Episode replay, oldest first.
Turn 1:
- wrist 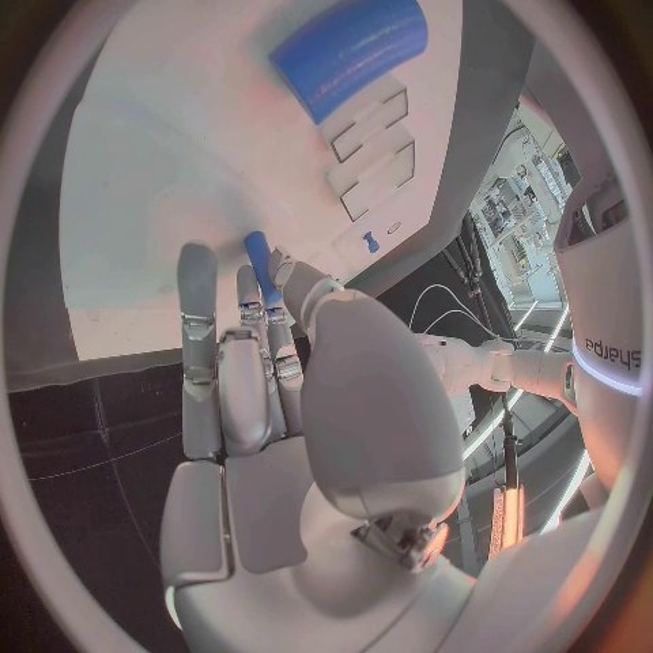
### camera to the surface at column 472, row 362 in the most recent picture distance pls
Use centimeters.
33.8 centimetres

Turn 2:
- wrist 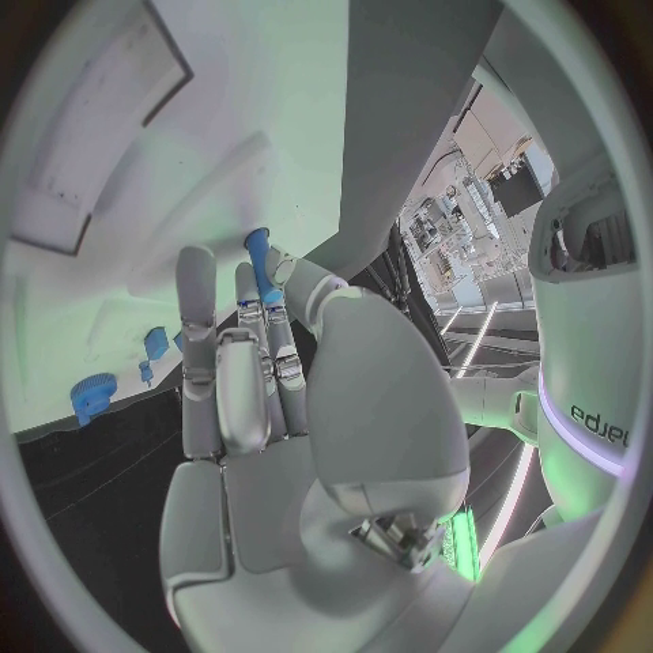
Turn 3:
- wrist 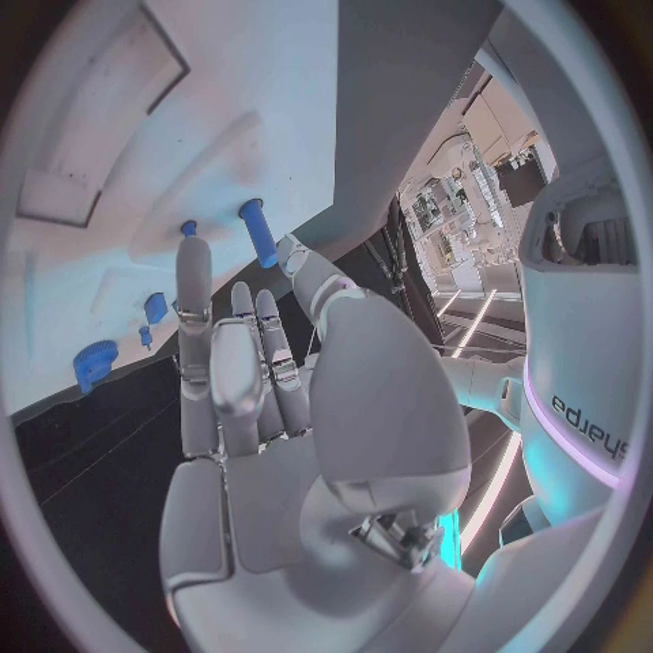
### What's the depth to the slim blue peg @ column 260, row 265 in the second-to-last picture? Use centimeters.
12.5 centimetres

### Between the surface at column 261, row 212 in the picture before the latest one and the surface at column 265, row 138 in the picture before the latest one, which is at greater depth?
The surface at column 261, row 212 in the picture before the latest one

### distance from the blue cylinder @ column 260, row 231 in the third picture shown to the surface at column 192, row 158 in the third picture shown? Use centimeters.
6.8 centimetres

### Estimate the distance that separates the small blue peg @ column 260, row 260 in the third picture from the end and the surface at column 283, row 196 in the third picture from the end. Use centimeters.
4.2 centimetres

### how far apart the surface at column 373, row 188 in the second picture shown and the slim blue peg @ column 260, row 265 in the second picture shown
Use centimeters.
15.3 centimetres

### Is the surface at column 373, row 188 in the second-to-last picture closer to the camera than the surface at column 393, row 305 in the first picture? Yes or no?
Yes

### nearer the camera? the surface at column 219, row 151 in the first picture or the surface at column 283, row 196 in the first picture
The surface at column 219, row 151 in the first picture

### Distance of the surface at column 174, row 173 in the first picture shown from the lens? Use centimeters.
6.5 centimetres

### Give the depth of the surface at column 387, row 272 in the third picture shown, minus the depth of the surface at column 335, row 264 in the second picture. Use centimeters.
29.6 centimetres

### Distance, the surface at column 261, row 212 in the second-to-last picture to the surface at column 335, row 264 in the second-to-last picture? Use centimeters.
25.9 centimetres

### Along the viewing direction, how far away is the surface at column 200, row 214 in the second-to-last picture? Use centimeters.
8.2 centimetres

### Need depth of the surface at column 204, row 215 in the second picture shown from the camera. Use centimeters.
8.5 centimetres

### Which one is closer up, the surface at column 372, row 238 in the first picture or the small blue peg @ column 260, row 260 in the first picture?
The small blue peg @ column 260, row 260 in the first picture

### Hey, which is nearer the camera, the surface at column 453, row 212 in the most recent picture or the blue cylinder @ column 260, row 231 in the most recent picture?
The blue cylinder @ column 260, row 231 in the most recent picture

